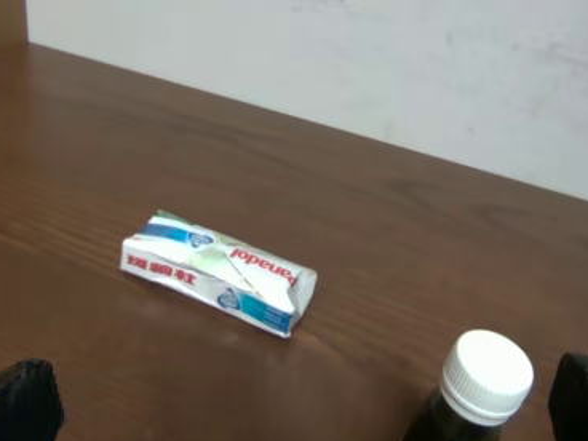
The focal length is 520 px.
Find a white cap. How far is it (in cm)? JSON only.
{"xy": [486, 373], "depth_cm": 18.3}
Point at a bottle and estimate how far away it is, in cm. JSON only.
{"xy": [451, 438], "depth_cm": 19.1}
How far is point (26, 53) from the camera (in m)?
0.66
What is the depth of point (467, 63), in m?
0.54
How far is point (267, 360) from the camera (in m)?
0.31
